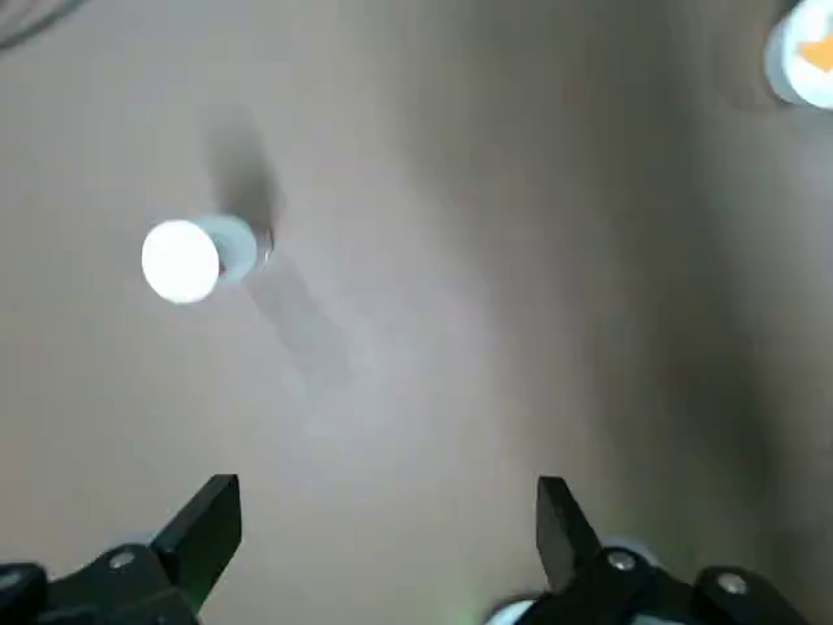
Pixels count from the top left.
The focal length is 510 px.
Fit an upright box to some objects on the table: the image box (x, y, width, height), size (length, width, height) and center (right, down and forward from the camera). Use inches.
1. white container: [142, 215, 131, 90], [2.6, 2.4, 6.8], [-7.2, -2.3, 18.8] in

